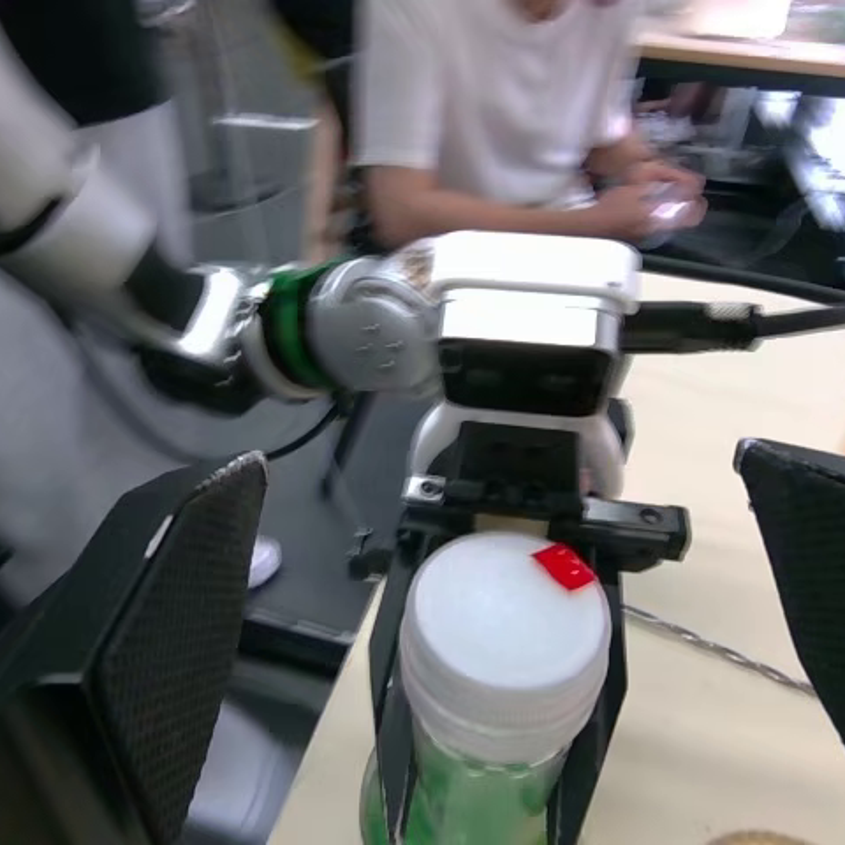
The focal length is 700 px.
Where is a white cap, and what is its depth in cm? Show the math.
Pixel: (502, 646)
Edges: (505, 534), (505, 763)
Apparent span = 763 - 534 = 229 px
Physical span: about 4.2 cm
Distance from the camera = focal length * physical span / apparent span = 700 * 4.2 / 229 = 12.8 cm
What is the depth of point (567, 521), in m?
0.178
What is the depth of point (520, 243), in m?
0.155
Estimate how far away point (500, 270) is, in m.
0.153
